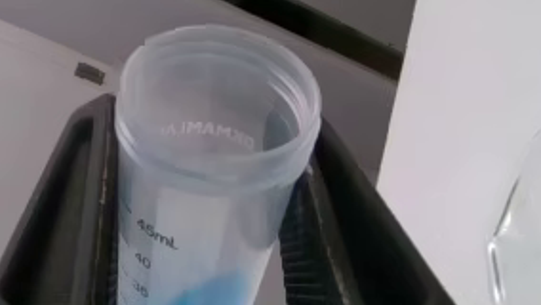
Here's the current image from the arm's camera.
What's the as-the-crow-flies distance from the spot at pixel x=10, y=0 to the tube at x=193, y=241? 110.5 cm
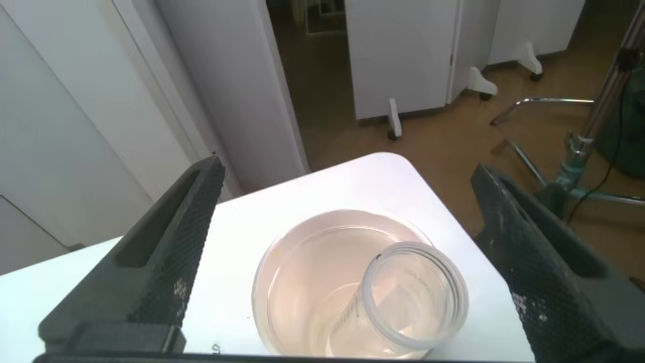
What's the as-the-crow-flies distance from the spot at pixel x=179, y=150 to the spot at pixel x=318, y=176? 64.7 cm
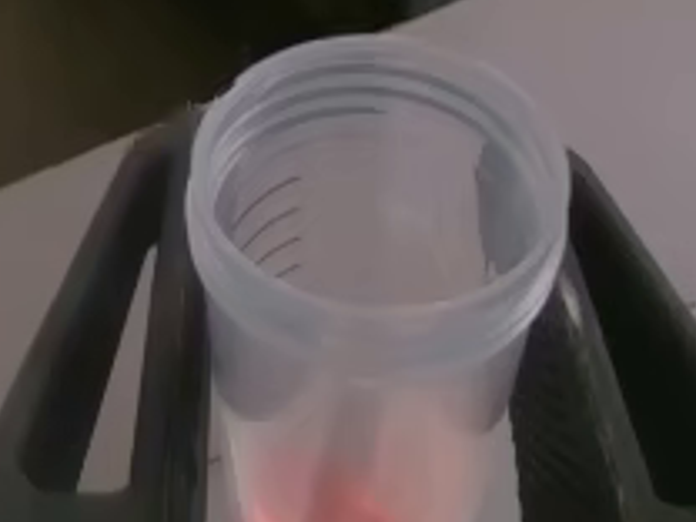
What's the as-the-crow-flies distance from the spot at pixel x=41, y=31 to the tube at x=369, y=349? 250.8 cm
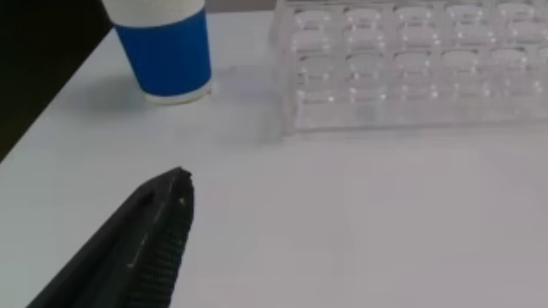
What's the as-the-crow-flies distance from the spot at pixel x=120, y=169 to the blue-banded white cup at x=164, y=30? 10.7 cm
